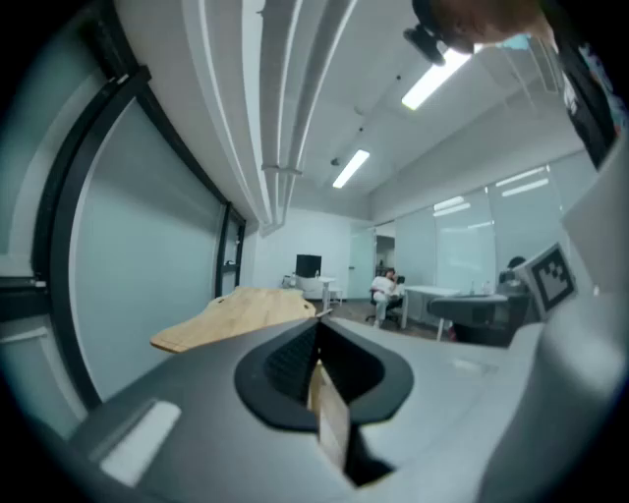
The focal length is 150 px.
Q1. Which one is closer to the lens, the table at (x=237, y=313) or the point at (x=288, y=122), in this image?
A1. The table at (x=237, y=313)

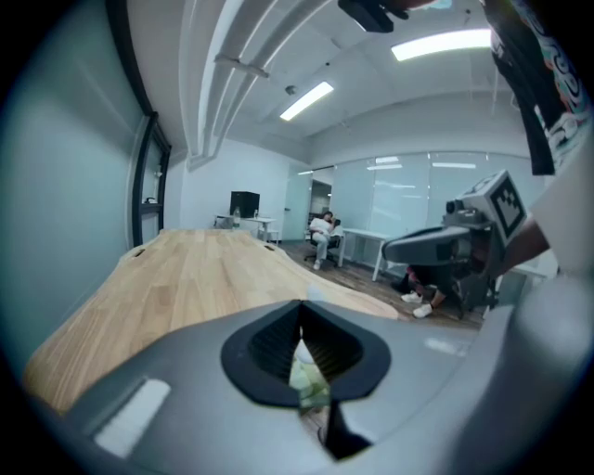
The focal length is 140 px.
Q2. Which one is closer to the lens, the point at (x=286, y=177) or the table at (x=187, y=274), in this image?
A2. The table at (x=187, y=274)

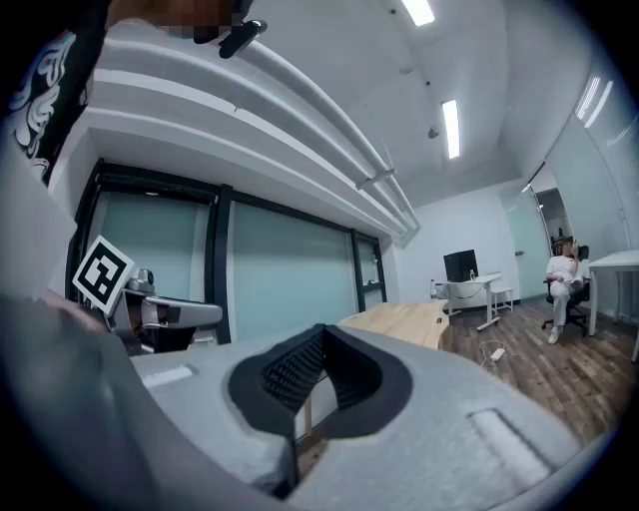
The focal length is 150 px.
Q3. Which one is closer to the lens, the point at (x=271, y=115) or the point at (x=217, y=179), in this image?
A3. The point at (x=271, y=115)

